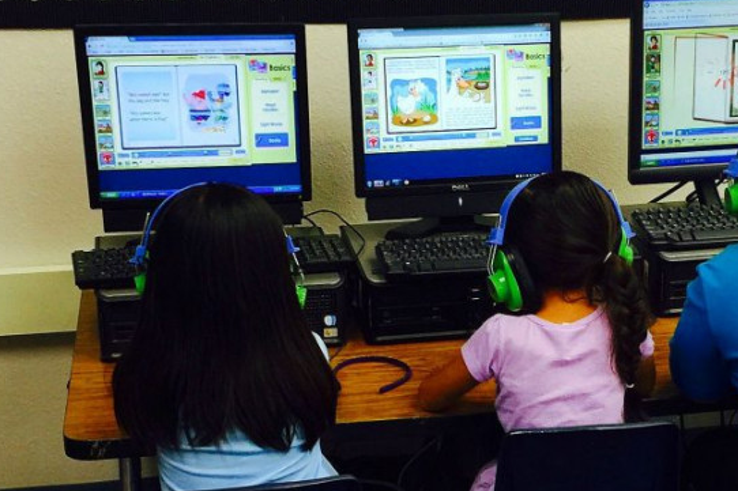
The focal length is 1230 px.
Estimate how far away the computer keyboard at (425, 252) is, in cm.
215.6
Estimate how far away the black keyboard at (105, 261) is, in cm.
202.0
